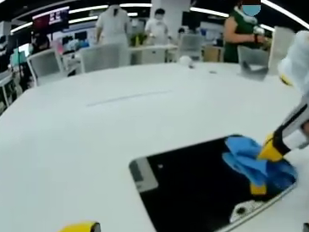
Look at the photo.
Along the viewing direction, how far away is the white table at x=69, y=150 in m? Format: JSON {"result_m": 0.33}
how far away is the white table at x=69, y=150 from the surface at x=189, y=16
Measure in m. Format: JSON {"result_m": 4.66}
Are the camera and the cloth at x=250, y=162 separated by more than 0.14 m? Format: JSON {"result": true}
